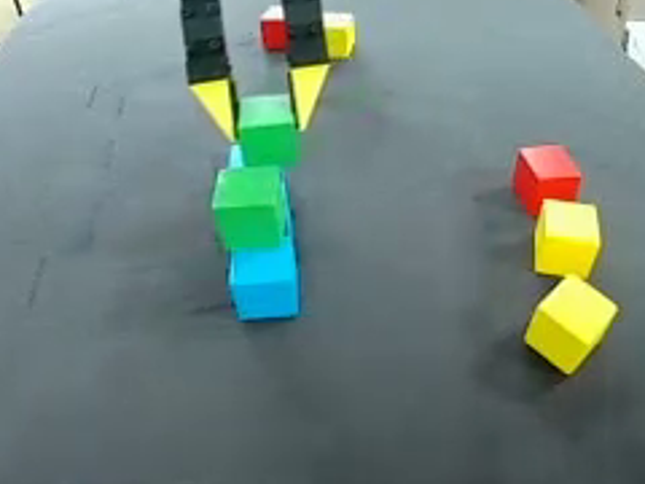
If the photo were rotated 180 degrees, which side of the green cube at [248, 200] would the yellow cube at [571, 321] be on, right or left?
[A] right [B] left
B
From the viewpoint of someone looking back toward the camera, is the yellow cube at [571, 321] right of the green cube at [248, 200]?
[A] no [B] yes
A
